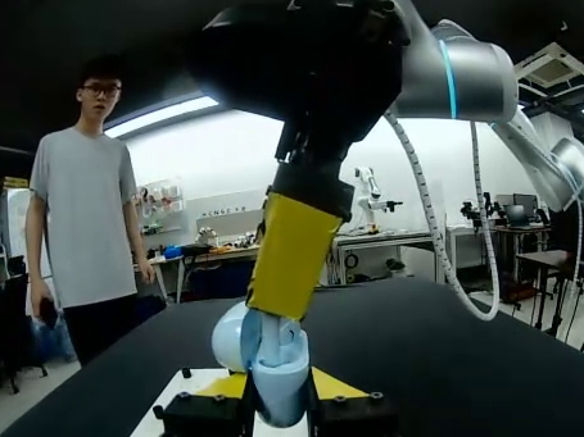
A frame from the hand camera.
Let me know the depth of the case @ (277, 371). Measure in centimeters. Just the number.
9.7
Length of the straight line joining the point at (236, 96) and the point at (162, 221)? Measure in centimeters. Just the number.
334.4
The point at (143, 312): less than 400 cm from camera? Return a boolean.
true
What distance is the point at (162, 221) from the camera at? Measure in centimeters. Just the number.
309.6
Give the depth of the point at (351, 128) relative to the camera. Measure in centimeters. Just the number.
14.5
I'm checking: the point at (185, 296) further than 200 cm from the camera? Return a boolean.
true
